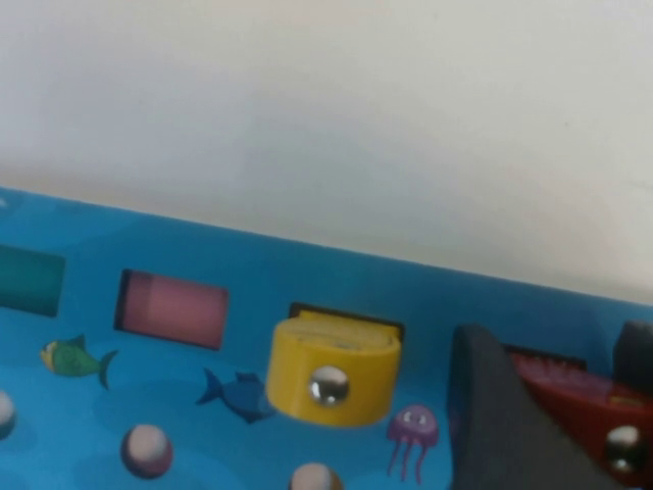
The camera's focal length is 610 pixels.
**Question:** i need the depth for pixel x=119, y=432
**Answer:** approximately 12.9cm

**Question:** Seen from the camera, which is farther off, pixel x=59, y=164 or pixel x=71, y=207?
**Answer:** pixel x=59, y=164

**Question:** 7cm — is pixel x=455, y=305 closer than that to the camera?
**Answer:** no

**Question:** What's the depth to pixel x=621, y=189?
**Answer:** approximately 13.3cm

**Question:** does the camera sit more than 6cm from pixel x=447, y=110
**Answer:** yes

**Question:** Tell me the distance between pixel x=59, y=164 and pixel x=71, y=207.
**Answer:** approximately 3.1cm

